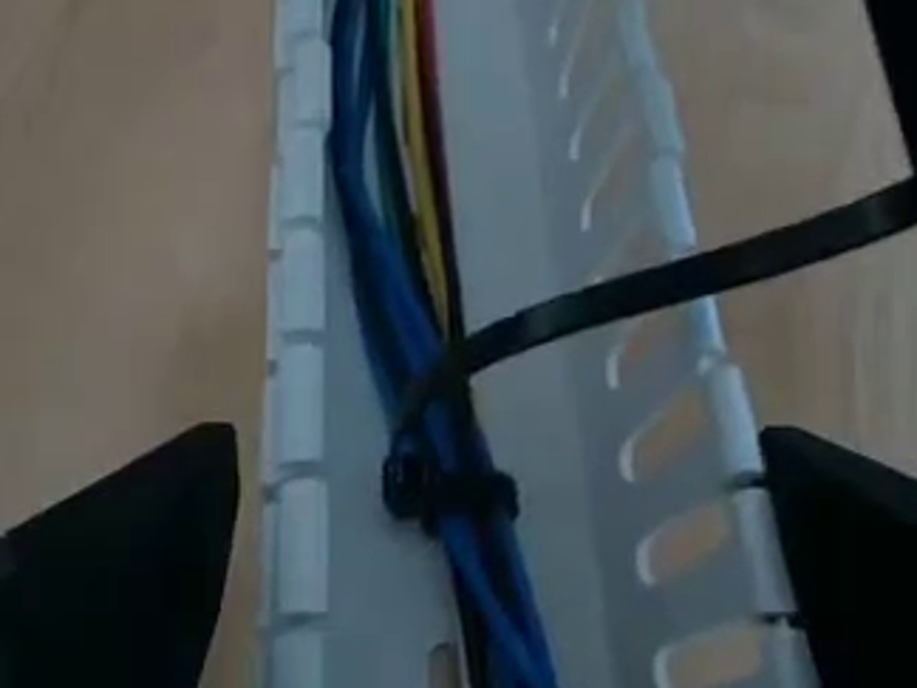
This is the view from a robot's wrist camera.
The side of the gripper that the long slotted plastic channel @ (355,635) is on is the left.
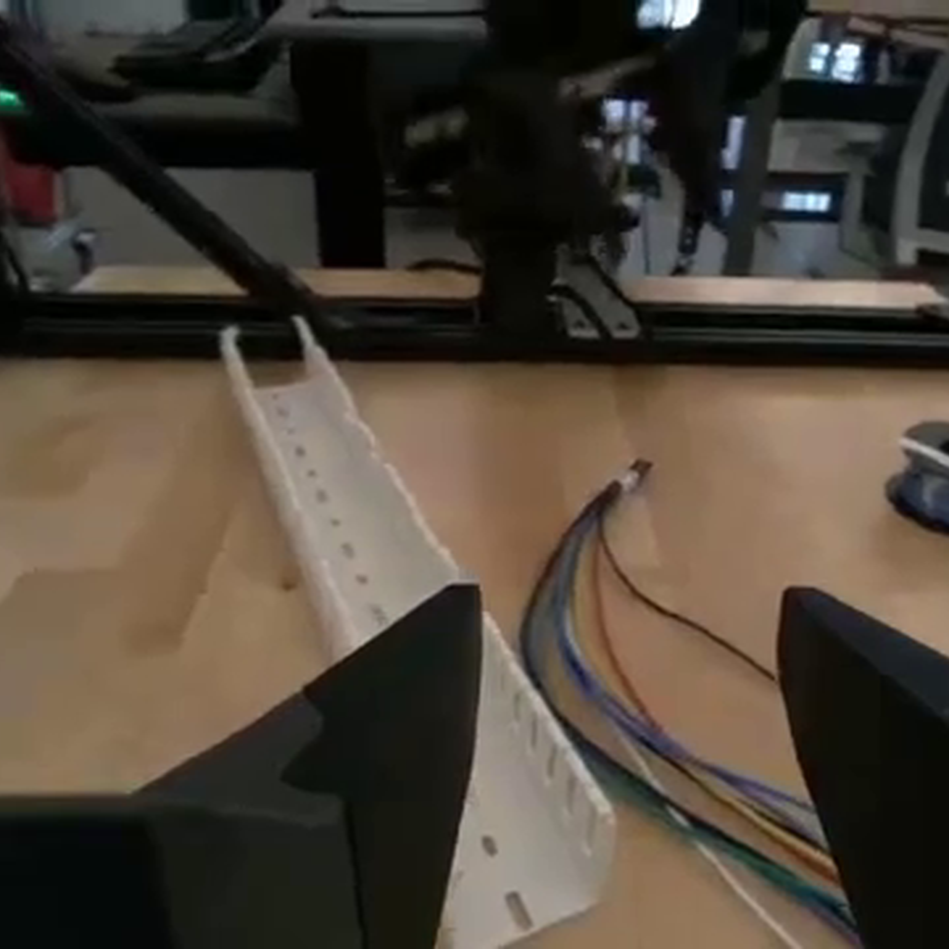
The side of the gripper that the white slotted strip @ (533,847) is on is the left.
